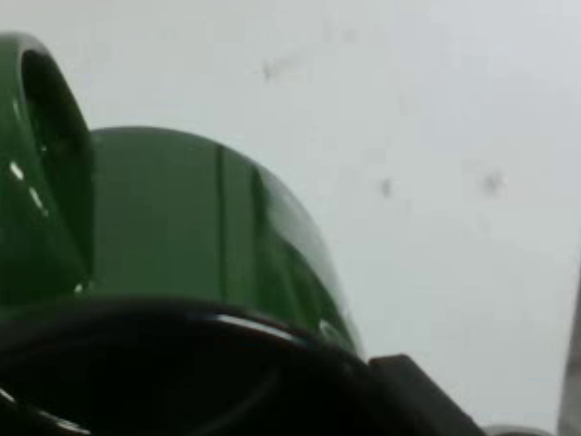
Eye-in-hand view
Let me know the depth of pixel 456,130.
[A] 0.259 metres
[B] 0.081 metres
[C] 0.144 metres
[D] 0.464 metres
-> [D] 0.464 metres
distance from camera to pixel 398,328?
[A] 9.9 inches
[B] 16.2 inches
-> [B] 16.2 inches
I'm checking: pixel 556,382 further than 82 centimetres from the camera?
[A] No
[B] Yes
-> [A] No
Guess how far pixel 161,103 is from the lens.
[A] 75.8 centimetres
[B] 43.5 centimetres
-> [B] 43.5 centimetres
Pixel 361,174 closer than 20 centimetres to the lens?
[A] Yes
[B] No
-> [B] No
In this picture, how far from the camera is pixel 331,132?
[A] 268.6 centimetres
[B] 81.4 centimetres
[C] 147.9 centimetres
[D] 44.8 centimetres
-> [D] 44.8 centimetres
